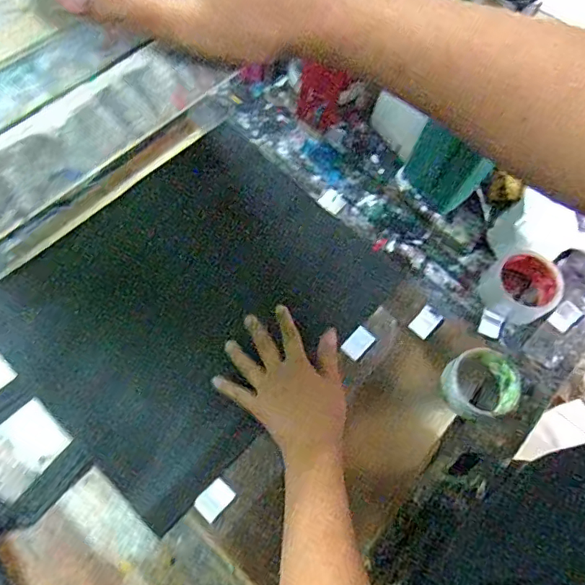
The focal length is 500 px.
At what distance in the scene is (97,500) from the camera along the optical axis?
0.563 meters

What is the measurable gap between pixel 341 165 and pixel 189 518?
0.520 metres

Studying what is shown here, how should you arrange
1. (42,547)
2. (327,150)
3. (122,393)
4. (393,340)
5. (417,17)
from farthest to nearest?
(327,150) > (393,340) > (122,393) > (42,547) > (417,17)

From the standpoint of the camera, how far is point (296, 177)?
2.427ft

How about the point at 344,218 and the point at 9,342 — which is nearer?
the point at 9,342

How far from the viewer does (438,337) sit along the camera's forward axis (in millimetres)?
675

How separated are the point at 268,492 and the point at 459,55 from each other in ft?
1.644

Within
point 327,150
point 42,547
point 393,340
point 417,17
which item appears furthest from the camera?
point 327,150

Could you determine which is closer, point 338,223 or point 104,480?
point 104,480

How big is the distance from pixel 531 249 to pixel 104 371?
593mm

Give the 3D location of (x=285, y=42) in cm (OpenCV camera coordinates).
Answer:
(-0.4, -13.7, 26.7)

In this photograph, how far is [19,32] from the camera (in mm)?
231

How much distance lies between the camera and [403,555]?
53.7 cm

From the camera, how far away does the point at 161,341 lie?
63.9cm

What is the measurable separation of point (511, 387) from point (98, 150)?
0.561m

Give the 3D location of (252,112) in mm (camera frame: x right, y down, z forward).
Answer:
(-63, -285, 775)

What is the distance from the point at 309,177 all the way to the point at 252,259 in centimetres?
15.9

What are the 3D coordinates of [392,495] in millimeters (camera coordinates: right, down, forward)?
(118, 239, 590)

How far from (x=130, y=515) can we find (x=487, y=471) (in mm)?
414

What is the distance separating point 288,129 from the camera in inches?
30.50

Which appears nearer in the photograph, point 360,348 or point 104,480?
point 104,480

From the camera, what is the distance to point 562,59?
0.260 meters

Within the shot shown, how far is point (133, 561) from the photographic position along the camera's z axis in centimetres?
54.3
